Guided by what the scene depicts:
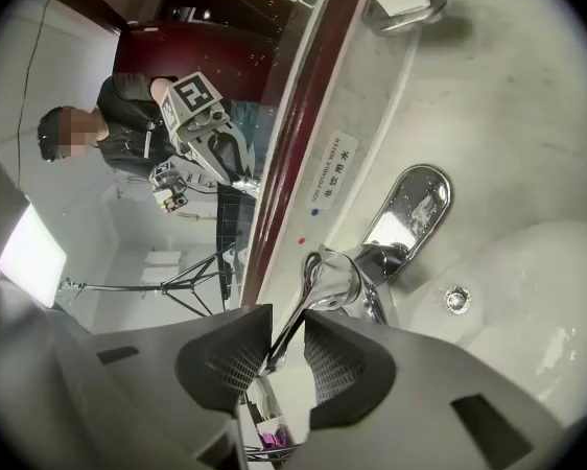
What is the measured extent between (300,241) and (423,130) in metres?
0.222

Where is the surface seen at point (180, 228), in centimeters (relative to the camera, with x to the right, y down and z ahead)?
(-123.0, -6.5, 148.4)

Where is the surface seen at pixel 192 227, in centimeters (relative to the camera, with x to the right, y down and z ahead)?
(-111.2, -7.9, 155.5)

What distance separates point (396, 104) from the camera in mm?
143

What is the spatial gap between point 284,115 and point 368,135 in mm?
111

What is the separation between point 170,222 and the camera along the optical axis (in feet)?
4.612

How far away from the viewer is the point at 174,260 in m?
1.312

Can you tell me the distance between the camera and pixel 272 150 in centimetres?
14.1

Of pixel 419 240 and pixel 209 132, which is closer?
pixel 419 240

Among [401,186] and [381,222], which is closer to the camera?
[401,186]

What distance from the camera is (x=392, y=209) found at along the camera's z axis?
0.169 m

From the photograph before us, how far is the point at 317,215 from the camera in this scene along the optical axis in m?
0.221

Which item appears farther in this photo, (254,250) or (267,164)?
(254,250)

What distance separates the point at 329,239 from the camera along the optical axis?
25.6 cm

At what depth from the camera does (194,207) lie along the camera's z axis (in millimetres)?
1461

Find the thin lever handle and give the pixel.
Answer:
(312, 280)

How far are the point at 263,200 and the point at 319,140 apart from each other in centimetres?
8.7

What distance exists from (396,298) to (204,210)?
5.810ft
